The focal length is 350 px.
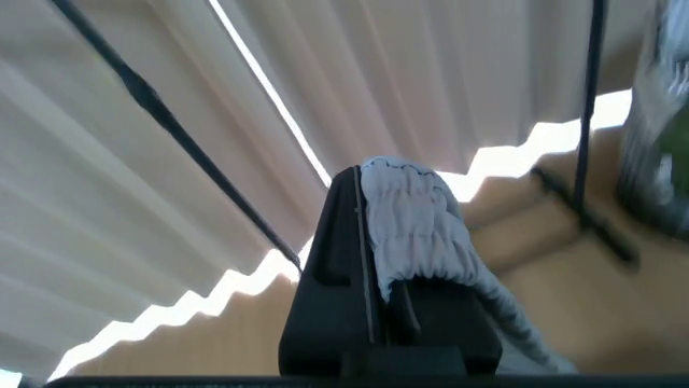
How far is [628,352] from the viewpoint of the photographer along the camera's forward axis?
2.539 ft

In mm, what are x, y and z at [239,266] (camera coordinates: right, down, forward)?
(-363, 254, 1275)

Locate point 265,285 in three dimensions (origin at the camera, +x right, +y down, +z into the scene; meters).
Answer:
(-0.273, 0.325, 1.295)

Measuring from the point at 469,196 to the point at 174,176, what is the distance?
0.93 meters

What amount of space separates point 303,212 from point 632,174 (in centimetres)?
93.3

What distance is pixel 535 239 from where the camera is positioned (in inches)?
39.72

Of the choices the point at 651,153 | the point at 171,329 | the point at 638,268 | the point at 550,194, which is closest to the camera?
the point at 651,153

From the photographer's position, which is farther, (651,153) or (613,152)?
(613,152)

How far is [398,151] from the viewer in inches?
41.94

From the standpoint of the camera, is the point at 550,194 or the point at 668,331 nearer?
the point at 668,331

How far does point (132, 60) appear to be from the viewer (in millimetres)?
751

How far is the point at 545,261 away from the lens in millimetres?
963

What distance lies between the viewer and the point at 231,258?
1.24 m

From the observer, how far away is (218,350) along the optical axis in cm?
119.6

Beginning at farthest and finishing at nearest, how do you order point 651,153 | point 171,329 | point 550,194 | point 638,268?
point 171,329 → point 550,194 → point 638,268 → point 651,153

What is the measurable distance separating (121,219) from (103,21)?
58.1cm

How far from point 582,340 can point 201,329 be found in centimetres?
117.9

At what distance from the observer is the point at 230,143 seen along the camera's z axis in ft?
3.18

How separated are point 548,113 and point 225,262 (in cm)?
118.8

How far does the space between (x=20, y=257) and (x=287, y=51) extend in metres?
1.02

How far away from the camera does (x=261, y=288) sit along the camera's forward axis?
50.88 inches

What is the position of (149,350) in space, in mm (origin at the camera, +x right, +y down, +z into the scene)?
(-714, 577, 1312)

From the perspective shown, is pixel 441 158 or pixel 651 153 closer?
pixel 651 153
